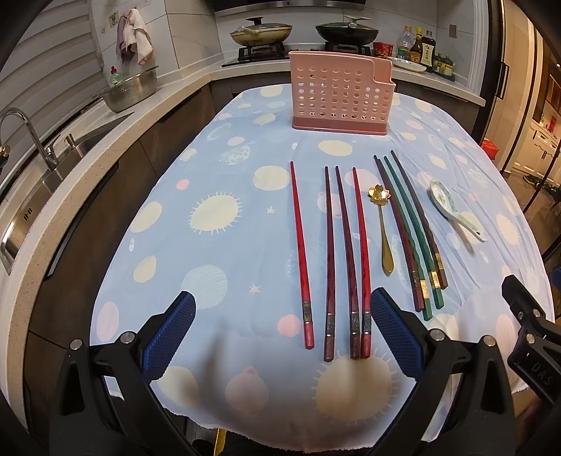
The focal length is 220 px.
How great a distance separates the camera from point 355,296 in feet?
0.565

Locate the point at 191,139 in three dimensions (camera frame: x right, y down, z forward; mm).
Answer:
(-325, -322, 696)

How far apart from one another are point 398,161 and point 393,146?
0.052 meters

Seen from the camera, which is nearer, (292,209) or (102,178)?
(292,209)

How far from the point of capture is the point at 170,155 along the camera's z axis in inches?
23.00

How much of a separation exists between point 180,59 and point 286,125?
2.525ft

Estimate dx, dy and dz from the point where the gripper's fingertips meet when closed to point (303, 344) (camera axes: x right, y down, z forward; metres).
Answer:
(0.018, 0.057, 0.022)

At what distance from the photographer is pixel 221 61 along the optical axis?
0.952 meters

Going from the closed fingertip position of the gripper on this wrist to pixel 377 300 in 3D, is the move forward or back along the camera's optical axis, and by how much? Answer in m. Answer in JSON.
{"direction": "back", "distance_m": 0.028}

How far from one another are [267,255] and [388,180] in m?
0.190

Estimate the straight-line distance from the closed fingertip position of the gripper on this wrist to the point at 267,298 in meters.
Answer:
0.057

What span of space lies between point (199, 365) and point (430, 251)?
0.252 metres

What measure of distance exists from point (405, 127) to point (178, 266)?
483 millimetres

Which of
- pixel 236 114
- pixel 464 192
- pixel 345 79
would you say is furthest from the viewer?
pixel 236 114

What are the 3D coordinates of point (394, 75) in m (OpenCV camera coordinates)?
(0.464, -0.617, 0.622)

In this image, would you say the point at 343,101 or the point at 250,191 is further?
the point at 343,101

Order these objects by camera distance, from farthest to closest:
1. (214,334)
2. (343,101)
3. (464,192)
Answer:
(343,101) → (464,192) → (214,334)

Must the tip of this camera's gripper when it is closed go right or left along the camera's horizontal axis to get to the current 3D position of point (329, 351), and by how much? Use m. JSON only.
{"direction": "right", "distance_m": 0.038}

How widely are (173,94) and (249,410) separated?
738 mm

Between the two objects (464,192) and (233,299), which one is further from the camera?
(464,192)

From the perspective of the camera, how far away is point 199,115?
719mm

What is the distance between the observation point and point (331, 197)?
9.87 inches

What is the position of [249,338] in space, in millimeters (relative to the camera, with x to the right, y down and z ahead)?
(-25, 90, 158)

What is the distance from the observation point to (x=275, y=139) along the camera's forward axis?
1.130 ft

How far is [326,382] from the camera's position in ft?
0.428

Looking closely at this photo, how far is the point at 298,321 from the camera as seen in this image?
0.165 m

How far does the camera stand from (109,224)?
0.357 meters
